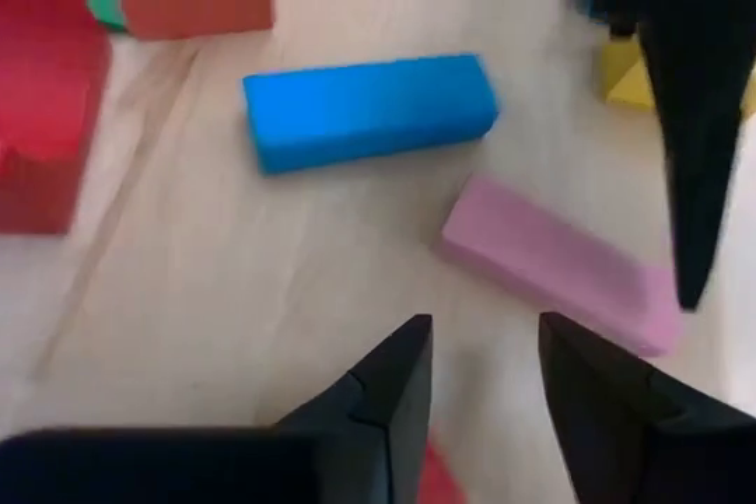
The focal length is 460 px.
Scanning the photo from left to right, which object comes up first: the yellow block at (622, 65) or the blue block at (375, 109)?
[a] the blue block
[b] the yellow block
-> a
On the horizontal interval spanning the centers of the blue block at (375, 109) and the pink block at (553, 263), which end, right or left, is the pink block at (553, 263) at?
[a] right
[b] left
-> a
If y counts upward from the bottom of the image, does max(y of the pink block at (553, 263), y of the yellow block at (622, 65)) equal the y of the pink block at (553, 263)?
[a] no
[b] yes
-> a
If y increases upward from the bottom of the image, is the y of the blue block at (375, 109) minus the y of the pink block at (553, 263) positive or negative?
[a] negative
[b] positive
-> b
